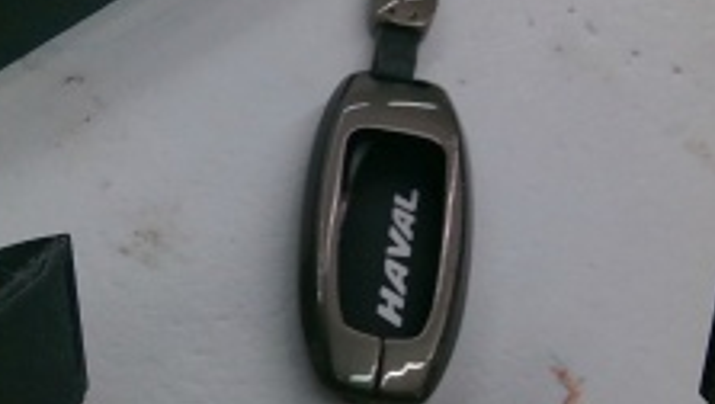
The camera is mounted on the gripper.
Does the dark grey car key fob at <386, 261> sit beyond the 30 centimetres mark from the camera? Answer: no
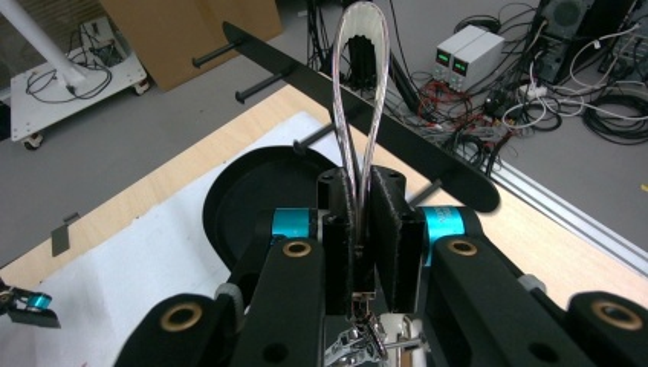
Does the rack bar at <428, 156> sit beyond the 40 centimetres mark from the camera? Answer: no
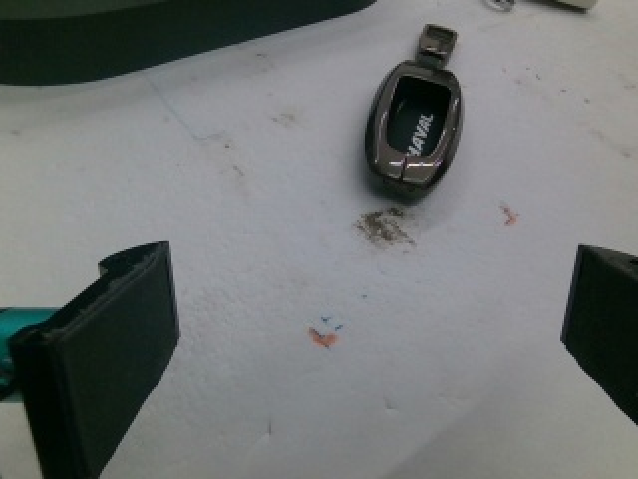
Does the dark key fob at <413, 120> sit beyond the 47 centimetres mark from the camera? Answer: no
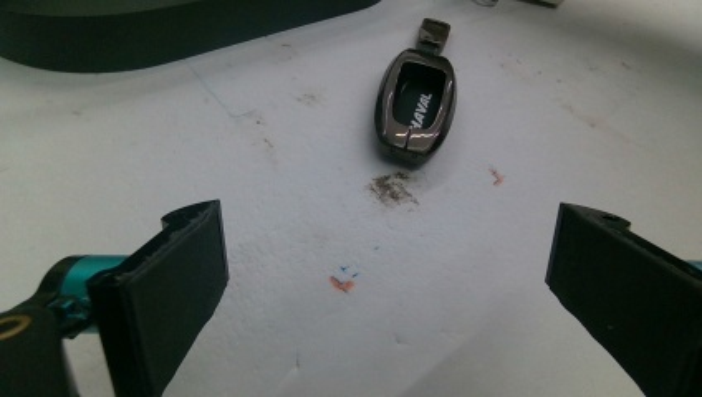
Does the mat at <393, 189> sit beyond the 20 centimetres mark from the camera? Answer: no
